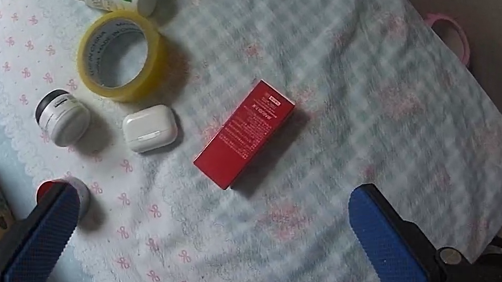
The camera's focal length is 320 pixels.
Q: How far is the tape roll at pixel (113, 24) away from the red carton at pixel (264, 107)?
1: 40.2 centimetres
2: 19.1 centimetres
A: 2
Q: How long does the red carton at pixel (264, 107) measure from end to end?
1: 10.2 centimetres
2: 15.5 centimetres
3: 6.8 centimetres
A: 1
Q: Does the red carton at pixel (264, 107) have a width larger than 2 centimetres?
1: No
2: Yes
A: 2
Q: Please identify which of the red carton at pixel (264, 107) and the tape roll at pixel (113, 24) is nearest the camera.
1: the tape roll
2: the red carton
A: 2
